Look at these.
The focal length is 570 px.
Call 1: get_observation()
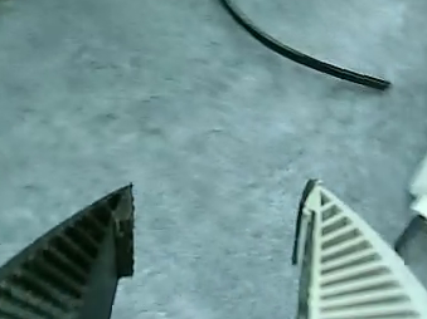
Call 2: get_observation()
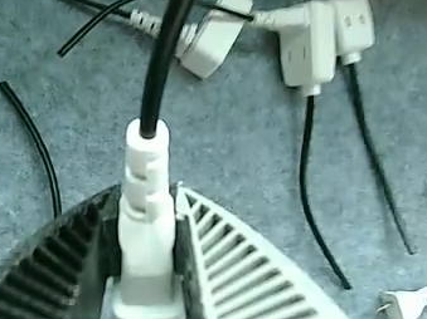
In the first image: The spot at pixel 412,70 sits 241 mm from the camera.
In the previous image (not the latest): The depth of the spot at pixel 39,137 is 226 mm.
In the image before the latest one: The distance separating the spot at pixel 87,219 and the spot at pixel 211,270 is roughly 120 mm.
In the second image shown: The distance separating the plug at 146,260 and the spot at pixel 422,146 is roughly 324 mm.
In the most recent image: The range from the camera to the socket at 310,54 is 347 mm.
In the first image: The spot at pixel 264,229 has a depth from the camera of 233 mm.
